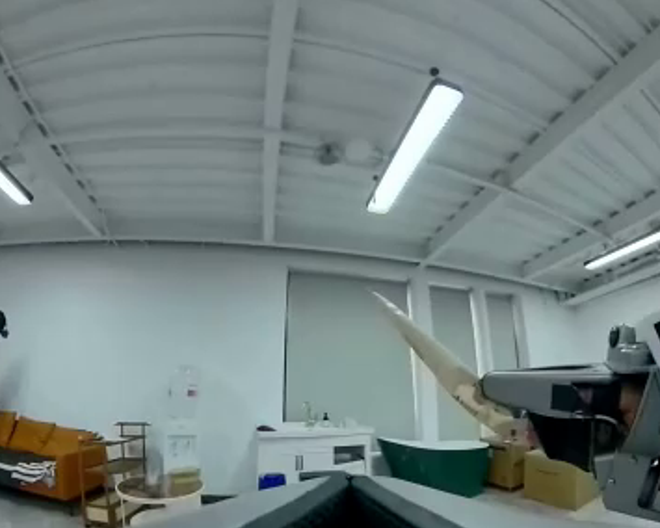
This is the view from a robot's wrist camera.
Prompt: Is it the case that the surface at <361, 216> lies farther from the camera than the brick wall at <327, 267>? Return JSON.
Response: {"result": null}

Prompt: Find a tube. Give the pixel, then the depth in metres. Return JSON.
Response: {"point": [434, 356], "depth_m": 0.24}

